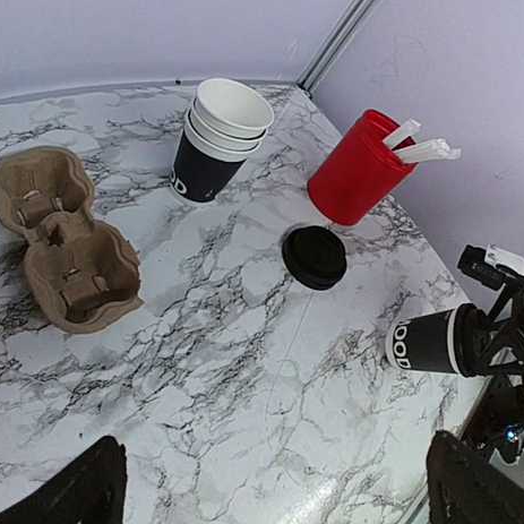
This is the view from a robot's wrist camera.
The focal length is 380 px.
For someone facing the lens head-on, which arm, right or left, would have to reach across their body to touch the brown pulp cup carrier?

left

Picture this frame reflected across its horizontal center line. On which side of the brown pulp cup carrier, right or left, does the black lid land?

right

Scanning the camera image from right to left, does the black lid show up earlier than the gripper?

yes

